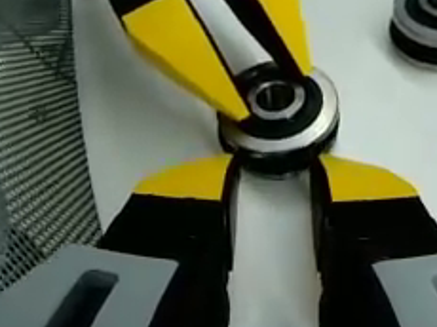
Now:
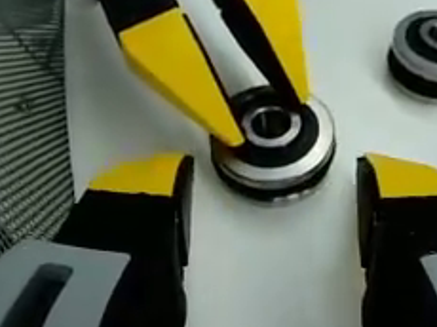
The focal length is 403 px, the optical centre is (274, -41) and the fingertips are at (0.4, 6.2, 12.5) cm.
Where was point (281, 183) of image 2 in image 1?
[287, 153]
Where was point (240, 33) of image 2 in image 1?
[241, 11]
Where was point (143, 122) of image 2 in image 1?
[153, 107]
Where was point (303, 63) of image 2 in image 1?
[304, 38]
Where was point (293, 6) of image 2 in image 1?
out of view
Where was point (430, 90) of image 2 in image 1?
[432, 56]
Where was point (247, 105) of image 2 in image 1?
[252, 81]
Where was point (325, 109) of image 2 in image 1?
[328, 80]
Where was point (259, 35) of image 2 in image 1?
[259, 12]
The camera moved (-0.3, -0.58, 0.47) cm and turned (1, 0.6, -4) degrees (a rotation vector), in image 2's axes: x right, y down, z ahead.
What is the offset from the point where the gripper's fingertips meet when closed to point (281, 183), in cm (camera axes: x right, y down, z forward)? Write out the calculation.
Match in image 1: (287, 153)
Lens distortion: too large to triangulate
Depth by eye ≈ 10.8 cm
Right of the camera ≈ 0.2 cm
Down from the camera ≈ 6.7 cm
Offset = (right, down, depth) - fingertips = (0.2, 6.7, 10.8) - (0.4, 6.2, 12.5) = (-0.2, 0.5, -1.7) cm
Between the fingers? yes
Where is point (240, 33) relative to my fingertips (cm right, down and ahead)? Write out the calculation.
Match in image 1: (241, 11)
Lens distortion: too large to triangulate
Depth by eye ≈ 14.2 cm
Right of the camera = (x - centre x) × depth / focal length = (240 - 274) × 14.2 / 403 = -1.2 cm
Down from the camera = (y - centre y) × depth / focal length = (33 - (-41)) × 14.2 / 403 = 2.6 cm
Offset = (right, down, depth) - fingertips = (-1.2, 2.6, 14.2) - (0.4, 6.2, 12.5) = (-1.6, -3.6, 1.7) cm
Between the fingers? no
